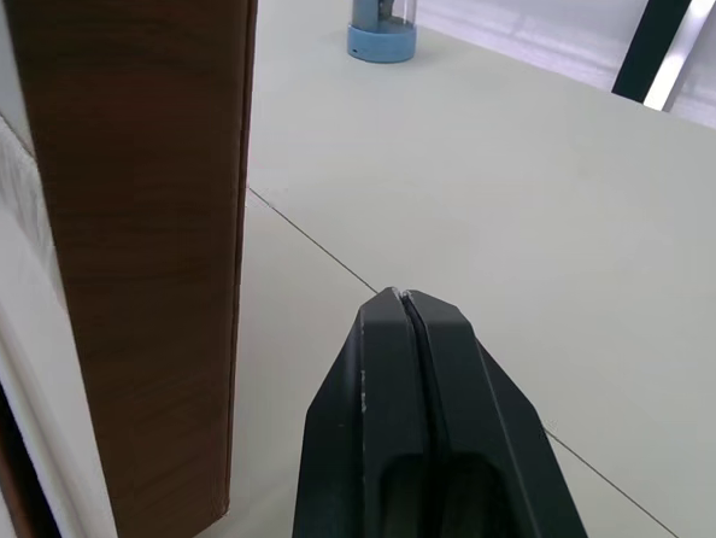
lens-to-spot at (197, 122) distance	7.2 centimeters.
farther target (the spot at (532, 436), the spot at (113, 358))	The spot at (113, 358).
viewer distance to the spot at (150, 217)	7.6 centimeters.
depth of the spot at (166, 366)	9.4 centimeters.
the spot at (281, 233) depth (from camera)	29.9 centimeters.
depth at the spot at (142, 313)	8.4 centimeters.
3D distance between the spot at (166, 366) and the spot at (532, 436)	6.9 centimeters.
